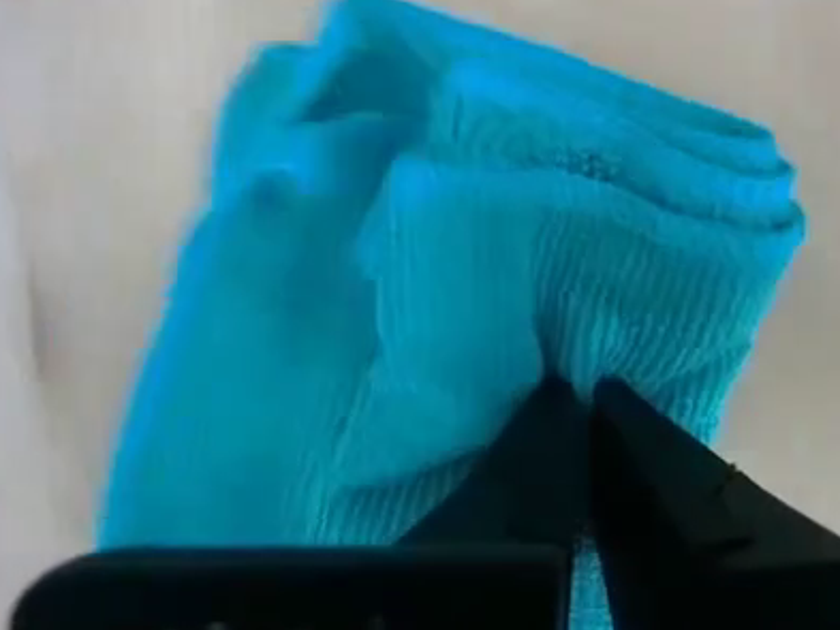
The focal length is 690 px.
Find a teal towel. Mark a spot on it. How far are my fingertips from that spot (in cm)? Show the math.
Where the fingertips would meet: pixel (589, 416), depth ≈ 11.0 cm
Teal towel: pixel (492, 221), depth ≈ 10.5 cm
Ahead = object depth - fingertip depth = 10.5 - 11.0 = -0.5 cm
Right of the fingertips ≈ -1.5 cm
Down from the fingertips ≈ -3.0 cm
Total distance = √(ahead² + right² + down²) = √((-0.5)² + (-1.5)² + (-3.0)²) = 3.4 cm
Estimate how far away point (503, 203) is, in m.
0.104
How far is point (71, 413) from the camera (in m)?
0.127
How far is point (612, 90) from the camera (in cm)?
10.9
